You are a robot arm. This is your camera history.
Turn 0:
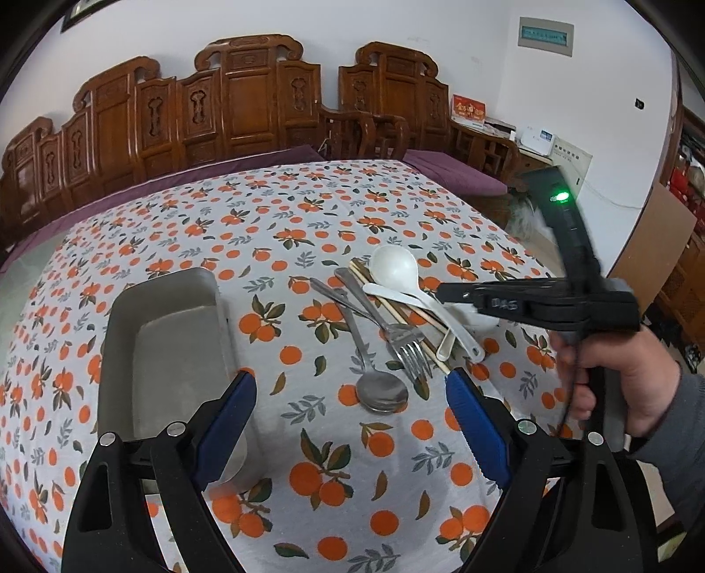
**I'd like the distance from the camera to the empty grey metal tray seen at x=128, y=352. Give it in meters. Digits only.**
0.206

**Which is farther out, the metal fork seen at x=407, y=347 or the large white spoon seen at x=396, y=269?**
large white spoon

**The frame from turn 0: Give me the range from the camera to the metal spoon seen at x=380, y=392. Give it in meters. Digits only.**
0.219

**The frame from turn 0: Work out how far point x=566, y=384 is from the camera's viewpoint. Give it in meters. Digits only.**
0.151

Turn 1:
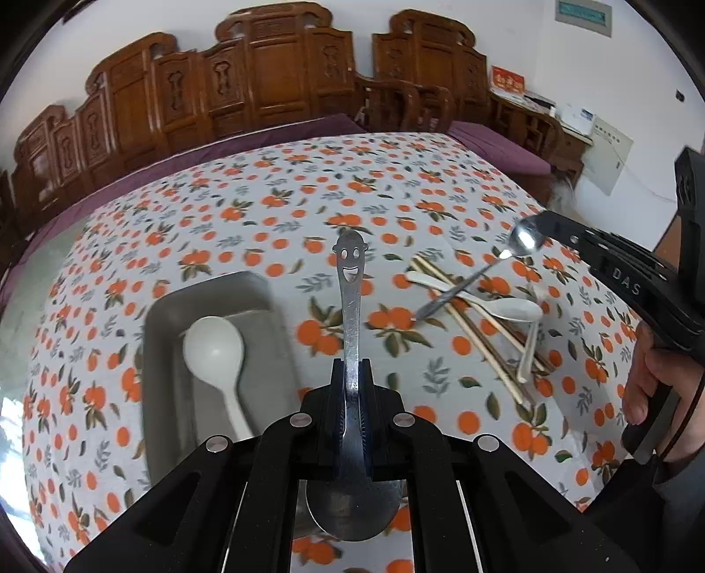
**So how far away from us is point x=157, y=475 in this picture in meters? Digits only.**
0.119

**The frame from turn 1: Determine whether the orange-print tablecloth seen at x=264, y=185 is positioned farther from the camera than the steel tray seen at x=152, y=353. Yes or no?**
Yes.

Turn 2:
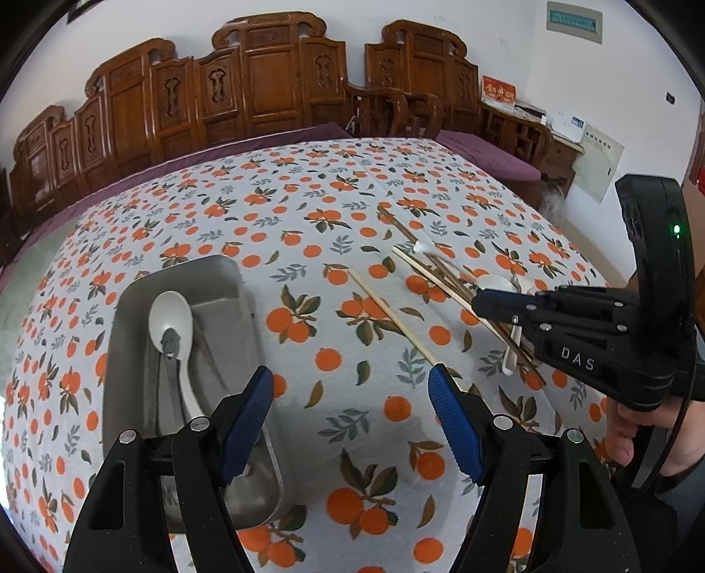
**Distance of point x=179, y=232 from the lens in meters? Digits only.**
0.328

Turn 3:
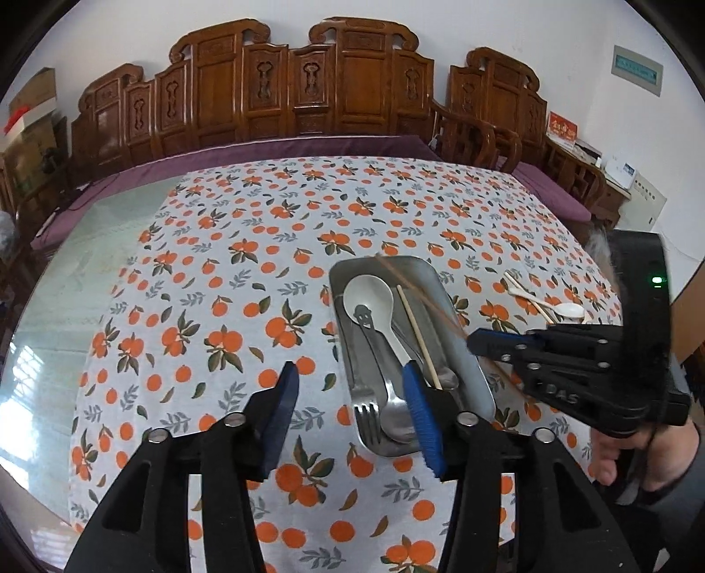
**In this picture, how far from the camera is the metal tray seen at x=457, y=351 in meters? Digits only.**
0.283

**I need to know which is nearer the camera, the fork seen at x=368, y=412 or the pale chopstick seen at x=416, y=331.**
fork

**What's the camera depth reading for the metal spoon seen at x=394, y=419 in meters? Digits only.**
0.233

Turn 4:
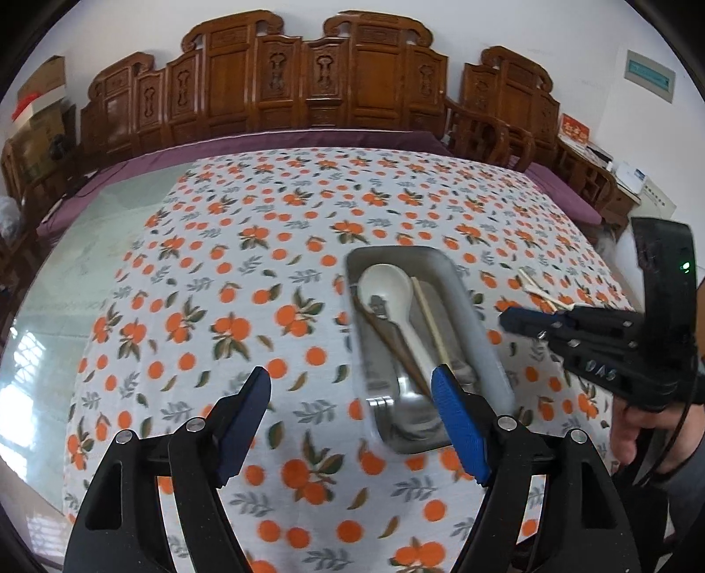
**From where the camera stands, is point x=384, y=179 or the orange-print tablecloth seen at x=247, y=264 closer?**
orange-print tablecloth seen at x=247, y=264

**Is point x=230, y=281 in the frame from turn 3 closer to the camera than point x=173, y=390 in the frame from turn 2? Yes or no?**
No.

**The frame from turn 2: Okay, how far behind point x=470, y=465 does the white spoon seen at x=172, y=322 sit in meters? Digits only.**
0.138

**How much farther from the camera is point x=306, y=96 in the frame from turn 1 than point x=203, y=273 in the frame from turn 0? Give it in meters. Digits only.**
0.700

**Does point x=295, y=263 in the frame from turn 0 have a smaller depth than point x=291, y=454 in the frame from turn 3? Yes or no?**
No.

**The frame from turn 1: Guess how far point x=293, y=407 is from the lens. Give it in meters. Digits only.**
0.204

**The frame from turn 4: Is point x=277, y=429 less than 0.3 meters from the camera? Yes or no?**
Yes.

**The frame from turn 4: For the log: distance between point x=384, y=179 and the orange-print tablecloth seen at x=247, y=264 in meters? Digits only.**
0.334

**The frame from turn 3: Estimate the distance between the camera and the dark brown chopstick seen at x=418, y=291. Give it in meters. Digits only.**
0.338

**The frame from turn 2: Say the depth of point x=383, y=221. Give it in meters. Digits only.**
0.349

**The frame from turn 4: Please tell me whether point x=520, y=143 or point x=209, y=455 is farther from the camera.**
point x=520, y=143

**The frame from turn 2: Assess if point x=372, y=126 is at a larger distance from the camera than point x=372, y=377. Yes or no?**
Yes.

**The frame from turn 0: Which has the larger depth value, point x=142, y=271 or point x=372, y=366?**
point x=142, y=271

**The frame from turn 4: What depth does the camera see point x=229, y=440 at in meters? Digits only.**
0.074

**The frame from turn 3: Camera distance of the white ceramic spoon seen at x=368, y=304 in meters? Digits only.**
0.313

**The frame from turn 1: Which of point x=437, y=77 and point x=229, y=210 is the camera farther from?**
point x=437, y=77

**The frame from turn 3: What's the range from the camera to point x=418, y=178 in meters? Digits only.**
0.583

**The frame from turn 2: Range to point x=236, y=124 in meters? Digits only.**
0.940

